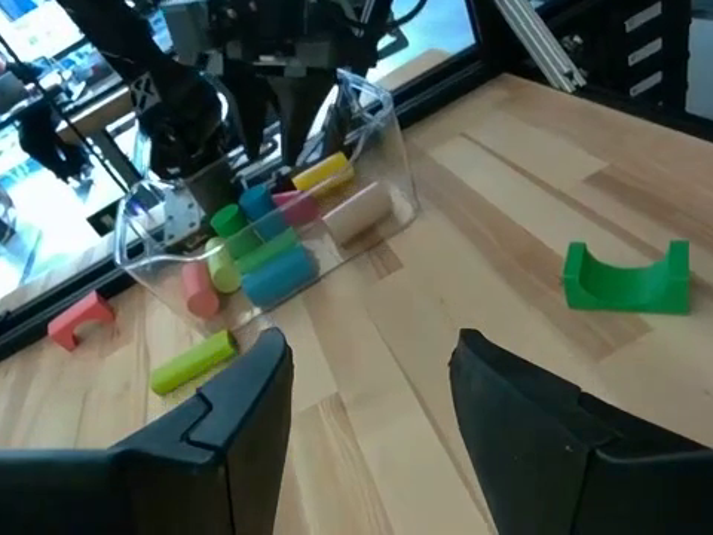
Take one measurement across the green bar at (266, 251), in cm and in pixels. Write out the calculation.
Actual size ≈ 5.5 cm
Edge pixels: (239, 268), (295, 235)
Size in pixels = sqrt((295 - 239)^2 + (268 - 235)^2) = 65 px
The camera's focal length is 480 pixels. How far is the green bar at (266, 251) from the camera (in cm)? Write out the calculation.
Depth = focal length * actual size / size in pixels = 480 * 5.5 / 65 = 40.6 cm
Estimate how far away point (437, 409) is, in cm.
28.7
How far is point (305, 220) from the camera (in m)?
0.396
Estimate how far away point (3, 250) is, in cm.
372.9
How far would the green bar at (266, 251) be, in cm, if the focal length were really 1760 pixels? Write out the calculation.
Depth = focal length * actual size / size in pixels = 1760 * 5.5 / 65 = 148.9 cm
